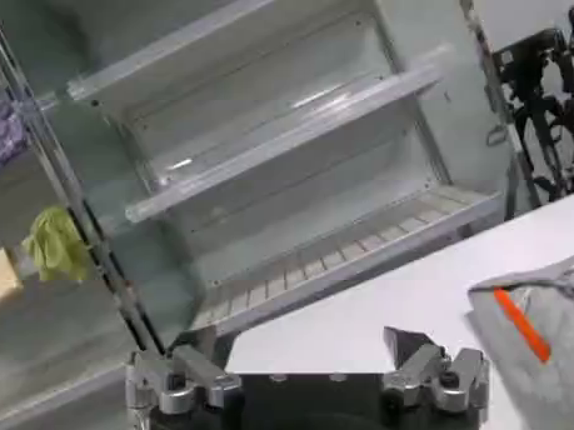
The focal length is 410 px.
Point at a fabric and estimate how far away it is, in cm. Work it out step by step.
Position in the image: (55, 248)
Edge pixels: (39, 216), (70, 278)
Span in pixels = sqrt((70 - 39)^2 + (278 - 216)^2) = 69 px
Physical span ≈ 18.4 cm
Depth = focal length * physical span / span in pixels = 410 * 18.4 / 69 = 109.3 cm
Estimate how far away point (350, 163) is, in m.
1.396
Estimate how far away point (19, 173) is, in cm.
141.7
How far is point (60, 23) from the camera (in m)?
1.260
